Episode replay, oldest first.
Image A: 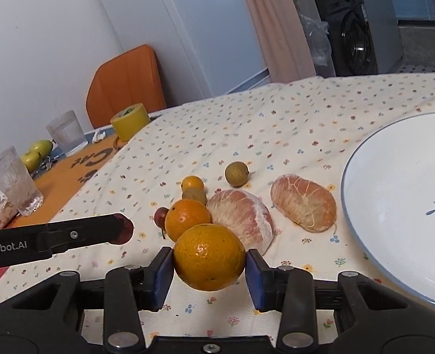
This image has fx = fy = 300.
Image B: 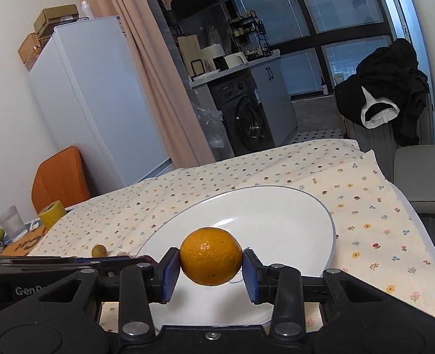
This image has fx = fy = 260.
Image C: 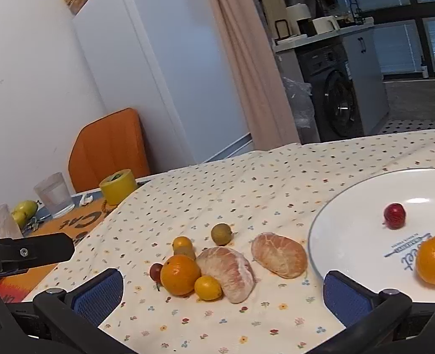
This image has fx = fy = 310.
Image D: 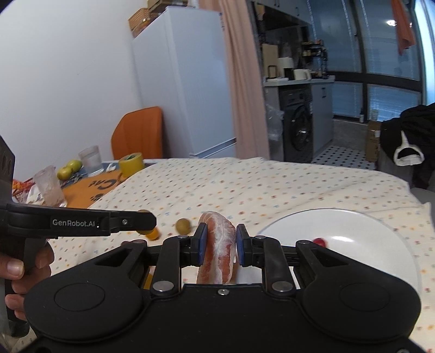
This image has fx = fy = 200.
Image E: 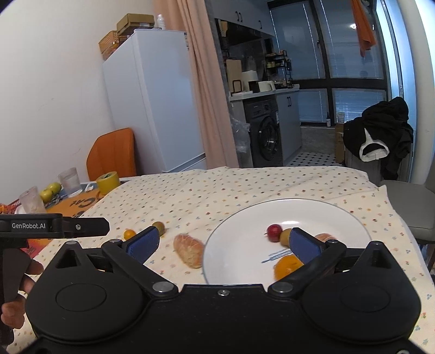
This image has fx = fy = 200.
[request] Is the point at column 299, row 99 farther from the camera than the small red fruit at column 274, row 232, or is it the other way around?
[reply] the point at column 299, row 99
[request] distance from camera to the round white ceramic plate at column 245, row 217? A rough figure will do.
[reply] approximately 0.30 metres
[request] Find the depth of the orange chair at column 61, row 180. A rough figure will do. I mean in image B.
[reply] approximately 1.18 metres
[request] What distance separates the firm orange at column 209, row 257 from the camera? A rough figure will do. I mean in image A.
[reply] approximately 0.13 metres
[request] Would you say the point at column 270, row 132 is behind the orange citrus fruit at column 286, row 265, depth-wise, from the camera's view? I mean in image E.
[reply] yes
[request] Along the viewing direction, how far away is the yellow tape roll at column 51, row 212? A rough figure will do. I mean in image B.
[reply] approximately 0.59 metres
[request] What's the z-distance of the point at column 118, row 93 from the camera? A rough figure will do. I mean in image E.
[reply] approximately 1.11 metres
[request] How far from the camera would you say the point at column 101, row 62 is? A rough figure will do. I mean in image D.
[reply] approximately 1.04 metres
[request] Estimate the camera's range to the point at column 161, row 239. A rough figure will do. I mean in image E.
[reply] approximately 0.33 metres
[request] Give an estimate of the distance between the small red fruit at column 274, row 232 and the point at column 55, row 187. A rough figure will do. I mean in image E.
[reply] approximately 0.94 metres
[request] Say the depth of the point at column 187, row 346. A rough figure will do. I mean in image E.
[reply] approximately 0.03 metres
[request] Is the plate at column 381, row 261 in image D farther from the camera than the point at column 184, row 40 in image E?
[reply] no
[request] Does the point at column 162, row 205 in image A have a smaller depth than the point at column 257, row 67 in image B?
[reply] yes
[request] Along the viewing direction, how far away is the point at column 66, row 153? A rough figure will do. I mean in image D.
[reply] approximately 1.03 metres
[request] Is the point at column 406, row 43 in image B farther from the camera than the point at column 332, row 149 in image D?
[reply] no
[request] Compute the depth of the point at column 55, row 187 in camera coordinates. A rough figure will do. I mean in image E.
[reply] approximately 0.69 metres
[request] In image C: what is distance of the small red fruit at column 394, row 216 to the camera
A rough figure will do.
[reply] approximately 0.27 metres
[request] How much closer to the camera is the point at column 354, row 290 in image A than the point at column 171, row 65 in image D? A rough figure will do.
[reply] 0.84 metres
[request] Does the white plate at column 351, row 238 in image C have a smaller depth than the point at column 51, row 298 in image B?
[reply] no
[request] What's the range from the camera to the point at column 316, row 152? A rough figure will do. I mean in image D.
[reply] approximately 2.16 metres
